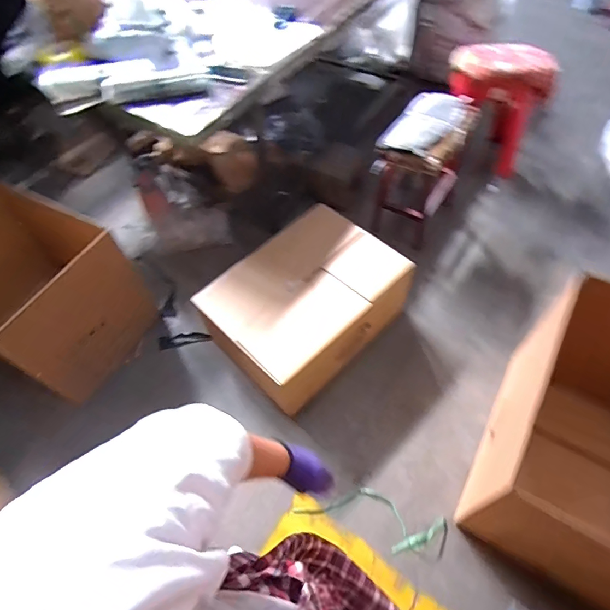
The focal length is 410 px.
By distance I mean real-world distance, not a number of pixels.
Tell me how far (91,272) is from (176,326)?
48.9 centimetres

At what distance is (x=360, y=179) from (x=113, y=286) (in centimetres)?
123.0

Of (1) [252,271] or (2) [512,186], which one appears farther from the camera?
(2) [512,186]

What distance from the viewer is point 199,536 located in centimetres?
21.9

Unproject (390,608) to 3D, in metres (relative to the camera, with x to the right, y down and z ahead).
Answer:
(0.144, 0.510, 0.690)

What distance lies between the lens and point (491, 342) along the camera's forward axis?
156.4 cm

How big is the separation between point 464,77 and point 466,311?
42.95 inches

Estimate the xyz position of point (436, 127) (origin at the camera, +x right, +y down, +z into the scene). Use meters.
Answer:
(0.519, -0.700, 1.624)

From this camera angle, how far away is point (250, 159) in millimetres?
1998

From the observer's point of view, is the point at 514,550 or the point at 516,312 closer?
the point at 514,550

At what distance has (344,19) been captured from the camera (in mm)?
1681

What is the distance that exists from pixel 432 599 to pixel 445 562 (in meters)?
0.107

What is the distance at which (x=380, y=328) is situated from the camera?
153.7 cm

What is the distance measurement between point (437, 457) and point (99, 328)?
49.93 inches

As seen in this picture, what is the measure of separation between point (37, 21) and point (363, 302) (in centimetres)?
161.5

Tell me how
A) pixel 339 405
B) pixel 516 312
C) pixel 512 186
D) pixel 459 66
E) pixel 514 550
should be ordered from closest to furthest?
pixel 514 550, pixel 339 405, pixel 516 312, pixel 459 66, pixel 512 186

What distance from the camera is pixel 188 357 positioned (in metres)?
1.740

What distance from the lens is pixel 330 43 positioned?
1.681 m

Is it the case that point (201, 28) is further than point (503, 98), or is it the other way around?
point (503, 98)

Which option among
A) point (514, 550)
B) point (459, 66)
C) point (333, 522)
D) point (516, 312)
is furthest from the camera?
point (459, 66)

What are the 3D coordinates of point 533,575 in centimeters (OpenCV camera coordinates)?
(62.5, 74.2, 112.7)

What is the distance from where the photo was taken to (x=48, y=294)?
1.234 meters

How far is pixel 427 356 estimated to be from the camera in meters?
1.522
